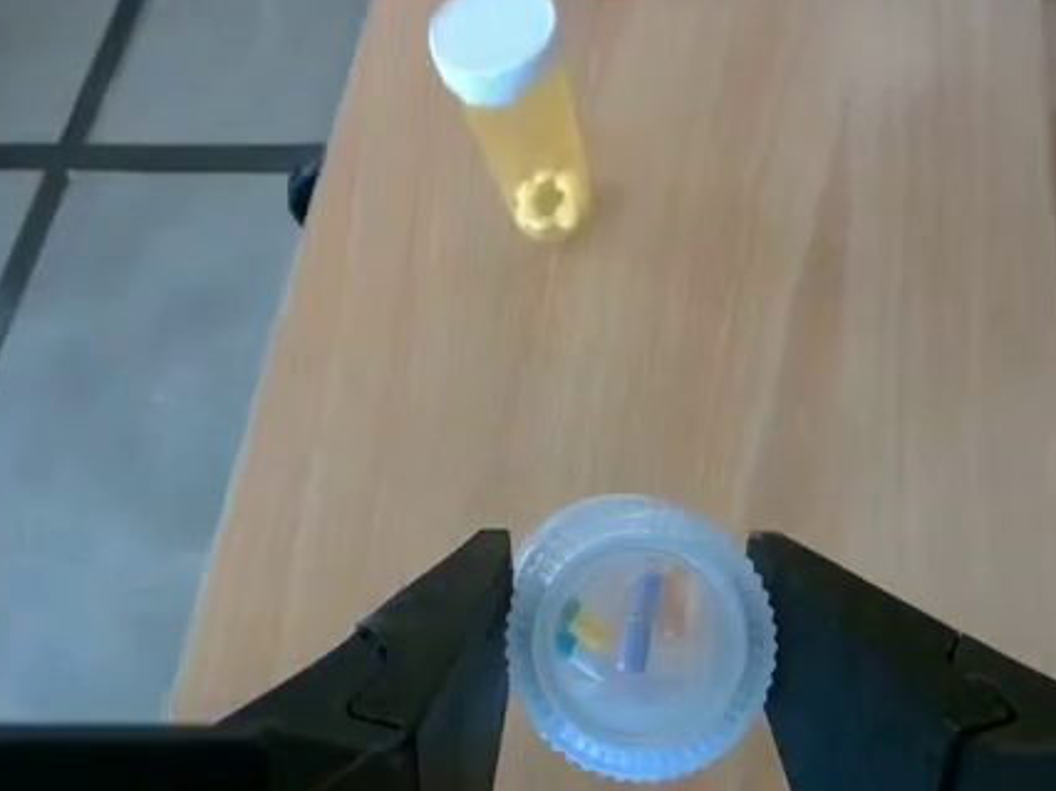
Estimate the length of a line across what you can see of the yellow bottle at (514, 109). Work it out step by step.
Physical size ≈ 2.2 cm
Opposite edges: (467, 119), (571, 98)
Apparent size = √((571 - 467)² + (119 - 98)²) = 106 px
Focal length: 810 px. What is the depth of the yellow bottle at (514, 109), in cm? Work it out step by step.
Depth = focal length × physical size / apparent size = 810 × 2.2 / 106 = 16.8 cm
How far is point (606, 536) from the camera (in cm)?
9.4
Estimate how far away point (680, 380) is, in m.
0.185
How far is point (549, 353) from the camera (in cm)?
19.2
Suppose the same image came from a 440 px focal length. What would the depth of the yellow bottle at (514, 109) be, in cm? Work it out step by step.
Depth = focal length × physical size / apparent size = 440 × 2.2 / 106 = 9.1 cm
